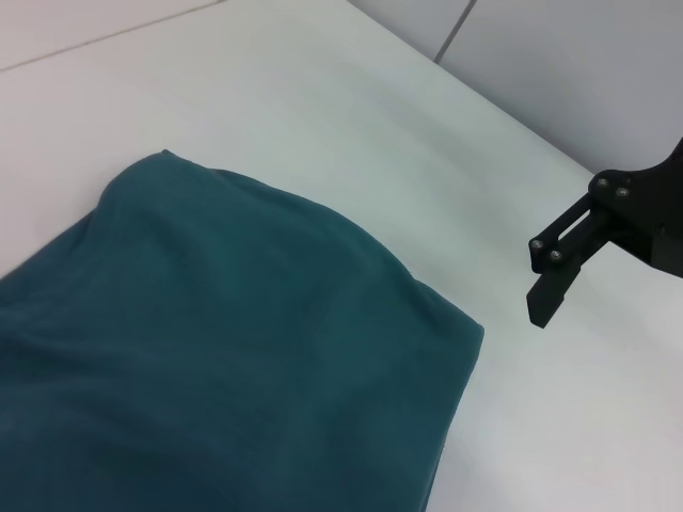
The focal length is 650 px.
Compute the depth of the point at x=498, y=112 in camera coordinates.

I'd estimate 717 mm.

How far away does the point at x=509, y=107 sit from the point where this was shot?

Roughly 729 mm.

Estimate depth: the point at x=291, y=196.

The camera is 374 mm from the point at x=291, y=196.

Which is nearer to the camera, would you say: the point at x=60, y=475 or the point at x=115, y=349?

The point at x=60, y=475 is in front.

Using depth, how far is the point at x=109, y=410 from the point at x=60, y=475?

About 29 mm apart.

